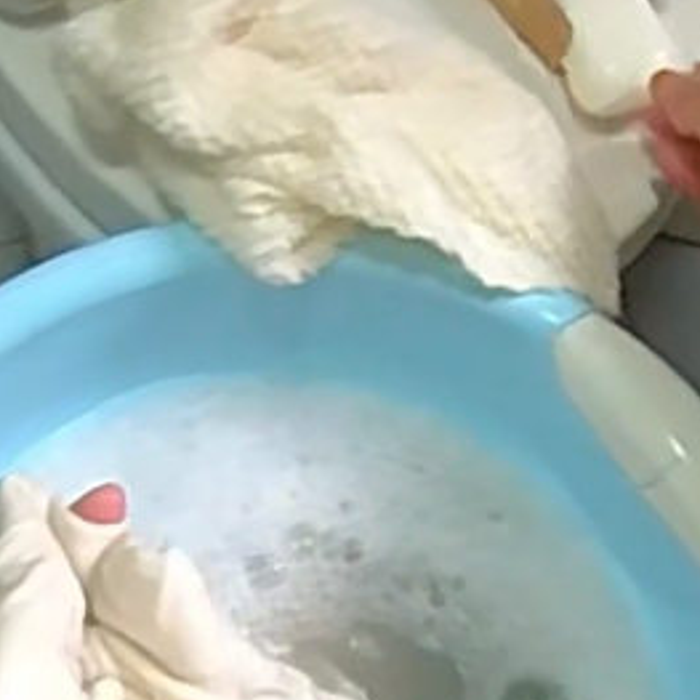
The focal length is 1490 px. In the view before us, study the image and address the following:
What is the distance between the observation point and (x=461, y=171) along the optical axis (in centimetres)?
52.4

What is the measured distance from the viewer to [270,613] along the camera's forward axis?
0.55m

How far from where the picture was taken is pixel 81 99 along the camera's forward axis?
1.709 ft

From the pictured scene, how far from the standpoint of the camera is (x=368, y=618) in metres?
0.55

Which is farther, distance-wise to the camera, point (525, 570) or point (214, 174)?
point (525, 570)

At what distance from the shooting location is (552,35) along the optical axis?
0.57m

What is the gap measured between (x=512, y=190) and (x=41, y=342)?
176mm

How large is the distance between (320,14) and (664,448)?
0.19 meters

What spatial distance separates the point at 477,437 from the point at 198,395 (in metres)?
0.11

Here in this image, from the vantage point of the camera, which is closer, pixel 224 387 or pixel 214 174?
pixel 214 174

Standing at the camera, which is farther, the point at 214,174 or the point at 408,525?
the point at 408,525

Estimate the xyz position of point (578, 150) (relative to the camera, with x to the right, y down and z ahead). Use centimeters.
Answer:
(8.8, -7.7, 57.6)

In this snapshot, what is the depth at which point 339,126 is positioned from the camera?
49.4 centimetres

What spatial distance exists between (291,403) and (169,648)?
7.33 inches

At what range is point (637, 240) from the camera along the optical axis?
56.9 cm

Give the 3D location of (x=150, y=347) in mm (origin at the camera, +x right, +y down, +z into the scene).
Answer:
(-74, -1, 553)

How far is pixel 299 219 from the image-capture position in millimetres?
504

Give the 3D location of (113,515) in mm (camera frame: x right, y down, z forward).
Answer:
(-66, 46, 413)

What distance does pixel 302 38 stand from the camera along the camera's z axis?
51.1 centimetres

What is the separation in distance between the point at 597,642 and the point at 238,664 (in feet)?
0.63

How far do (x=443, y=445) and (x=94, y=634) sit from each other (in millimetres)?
201
